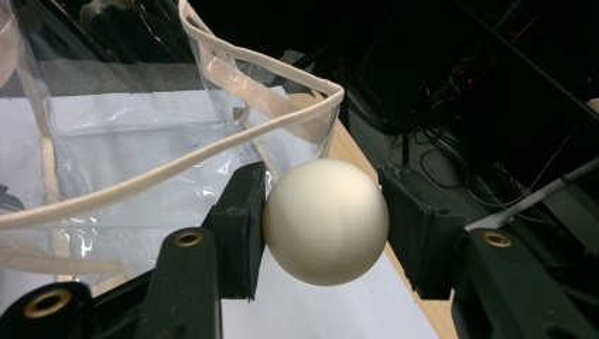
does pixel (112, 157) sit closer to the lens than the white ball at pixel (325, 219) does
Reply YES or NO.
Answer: NO
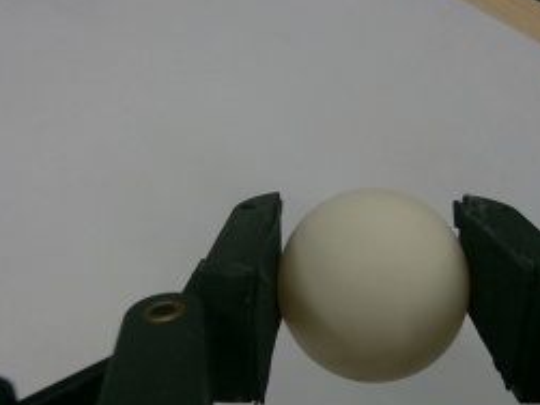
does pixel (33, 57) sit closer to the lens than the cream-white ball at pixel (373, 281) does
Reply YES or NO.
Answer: NO
